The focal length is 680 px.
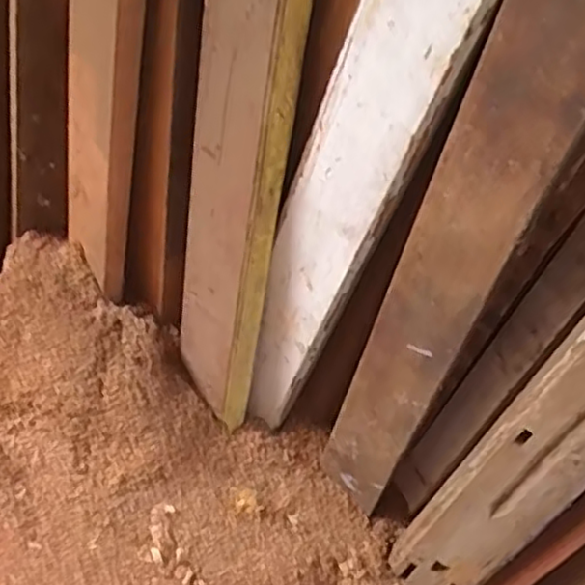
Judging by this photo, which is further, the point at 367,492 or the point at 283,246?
the point at 367,492

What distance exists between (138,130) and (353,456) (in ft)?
2.02

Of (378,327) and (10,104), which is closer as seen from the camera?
(378,327)

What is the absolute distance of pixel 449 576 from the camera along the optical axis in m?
1.08

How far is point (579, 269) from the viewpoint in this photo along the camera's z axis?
0.86m

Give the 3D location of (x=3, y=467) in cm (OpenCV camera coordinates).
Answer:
(-44.3, 27.0, 105.7)

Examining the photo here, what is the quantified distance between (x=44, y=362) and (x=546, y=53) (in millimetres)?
827

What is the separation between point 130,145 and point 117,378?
0.36 meters

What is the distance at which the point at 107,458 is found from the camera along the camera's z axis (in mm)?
1068

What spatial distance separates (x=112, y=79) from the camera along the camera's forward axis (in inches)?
38.49

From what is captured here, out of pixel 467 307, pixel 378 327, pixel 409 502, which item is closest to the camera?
pixel 467 307

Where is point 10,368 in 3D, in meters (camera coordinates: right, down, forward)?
(-0.439, 0.119, 1.080)

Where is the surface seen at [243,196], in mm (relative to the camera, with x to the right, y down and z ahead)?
(-65, -130, 934)

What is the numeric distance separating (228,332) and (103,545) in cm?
37.6

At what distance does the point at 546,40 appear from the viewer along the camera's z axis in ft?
2.18

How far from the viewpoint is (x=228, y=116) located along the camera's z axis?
902 millimetres

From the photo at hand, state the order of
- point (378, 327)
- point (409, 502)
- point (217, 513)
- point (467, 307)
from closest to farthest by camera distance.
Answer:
point (467, 307)
point (378, 327)
point (217, 513)
point (409, 502)

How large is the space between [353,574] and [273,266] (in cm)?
52.4

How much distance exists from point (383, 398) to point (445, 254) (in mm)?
273

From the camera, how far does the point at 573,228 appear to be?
2.856ft

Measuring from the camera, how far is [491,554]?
102.1 cm

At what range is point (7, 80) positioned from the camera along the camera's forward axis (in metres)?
1.06

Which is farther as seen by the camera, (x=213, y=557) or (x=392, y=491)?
(x=392, y=491)
